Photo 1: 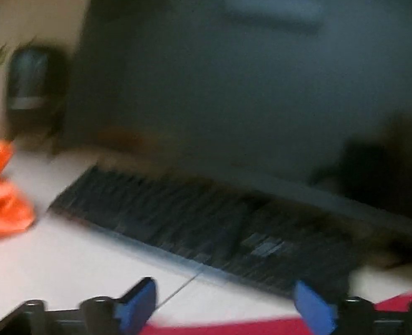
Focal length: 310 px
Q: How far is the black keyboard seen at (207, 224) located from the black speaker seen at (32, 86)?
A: around 63.8 cm
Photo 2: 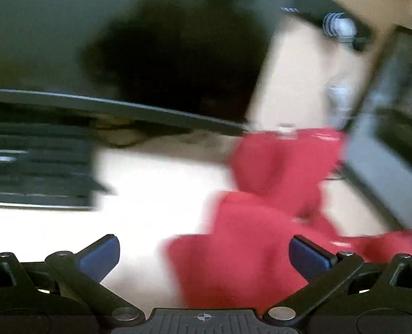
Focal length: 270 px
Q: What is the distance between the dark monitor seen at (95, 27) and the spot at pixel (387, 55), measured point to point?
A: around 58.7 cm
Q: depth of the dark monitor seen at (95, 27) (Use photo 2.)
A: around 24.5 cm
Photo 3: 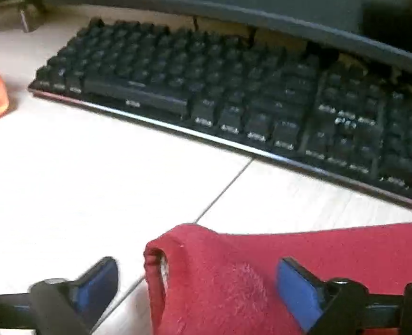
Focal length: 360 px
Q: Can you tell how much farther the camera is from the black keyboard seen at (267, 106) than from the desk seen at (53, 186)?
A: around 5.9 cm
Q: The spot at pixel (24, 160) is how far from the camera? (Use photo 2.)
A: around 25.5 cm
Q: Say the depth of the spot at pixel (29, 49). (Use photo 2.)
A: around 23.0 cm
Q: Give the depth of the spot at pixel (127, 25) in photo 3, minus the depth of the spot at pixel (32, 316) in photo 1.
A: 32.4 cm
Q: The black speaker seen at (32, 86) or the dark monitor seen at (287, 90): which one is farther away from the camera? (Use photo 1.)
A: the black speaker
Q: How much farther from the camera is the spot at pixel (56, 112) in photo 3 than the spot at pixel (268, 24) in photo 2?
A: 5.7 cm
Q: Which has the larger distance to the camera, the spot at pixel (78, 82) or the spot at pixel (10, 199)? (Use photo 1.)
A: the spot at pixel (78, 82)
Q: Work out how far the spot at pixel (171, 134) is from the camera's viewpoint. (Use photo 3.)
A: around 32.5 cm
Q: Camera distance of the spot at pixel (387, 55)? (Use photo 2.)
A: around 46.1 cm
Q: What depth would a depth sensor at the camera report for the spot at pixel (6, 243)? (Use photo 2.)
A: around 19.8 cm
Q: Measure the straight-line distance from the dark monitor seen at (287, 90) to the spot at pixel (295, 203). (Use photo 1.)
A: around 13.9 cm
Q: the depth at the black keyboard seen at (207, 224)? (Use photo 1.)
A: around 40.9 cm
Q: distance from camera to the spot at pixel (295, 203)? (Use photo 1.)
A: around 37.2 cm
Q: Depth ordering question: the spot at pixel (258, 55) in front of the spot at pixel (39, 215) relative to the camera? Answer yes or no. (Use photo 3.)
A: no
